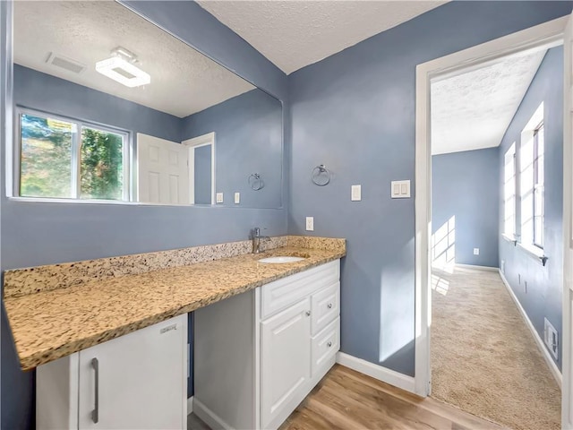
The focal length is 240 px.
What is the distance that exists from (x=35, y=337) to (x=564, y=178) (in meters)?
2.07

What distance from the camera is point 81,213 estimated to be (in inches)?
41.3

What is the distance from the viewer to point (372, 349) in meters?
1.76

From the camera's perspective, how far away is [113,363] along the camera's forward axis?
0.67 m

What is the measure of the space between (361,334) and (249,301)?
1122mm

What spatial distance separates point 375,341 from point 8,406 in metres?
1.88

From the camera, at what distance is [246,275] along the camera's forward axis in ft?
3.87

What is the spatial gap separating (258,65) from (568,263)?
2249 millimetres

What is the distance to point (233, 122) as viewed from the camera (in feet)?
5.92

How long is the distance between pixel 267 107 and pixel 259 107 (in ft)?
0.33

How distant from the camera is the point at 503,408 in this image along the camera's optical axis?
1444 mm

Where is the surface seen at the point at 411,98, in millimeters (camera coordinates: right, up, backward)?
(833, 779, -1620)

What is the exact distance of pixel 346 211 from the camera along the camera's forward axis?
1.90 meters

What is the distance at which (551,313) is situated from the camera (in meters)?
1.81

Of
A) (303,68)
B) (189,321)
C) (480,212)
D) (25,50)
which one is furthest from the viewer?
(480,212)

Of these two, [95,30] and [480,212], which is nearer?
[95,30]

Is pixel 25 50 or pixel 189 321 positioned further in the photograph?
pixel 189 321

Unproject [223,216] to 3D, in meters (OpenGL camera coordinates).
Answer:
(-0.43, -0.01, -1.67)

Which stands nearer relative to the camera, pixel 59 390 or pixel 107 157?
pixel 59 390

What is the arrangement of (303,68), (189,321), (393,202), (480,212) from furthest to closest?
1. (480,212)
2. (303,68)
3. (393,202)
4. (189,321)

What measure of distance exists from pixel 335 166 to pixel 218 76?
1.06 metres

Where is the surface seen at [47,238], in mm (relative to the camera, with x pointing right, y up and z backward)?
(-949, -94, -962)

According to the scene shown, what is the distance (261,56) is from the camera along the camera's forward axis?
77.7 inches
